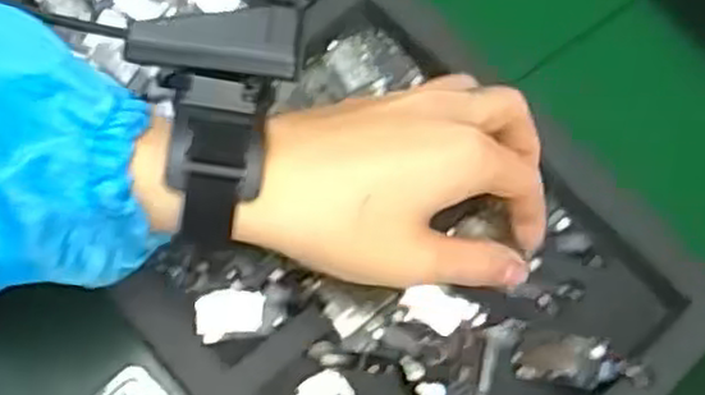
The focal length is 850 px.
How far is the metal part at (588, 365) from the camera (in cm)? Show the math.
Edge pixels: (513, 350), (650, 375)
Physical size ≈ 6.3 cm
Size in the image = √((650 − 513)² + (375 − 350)²) = 139 px
Depth = focal length × physical size ÷ size in the image = 850 × 6.3 ÷ 139 = 38.5 cm
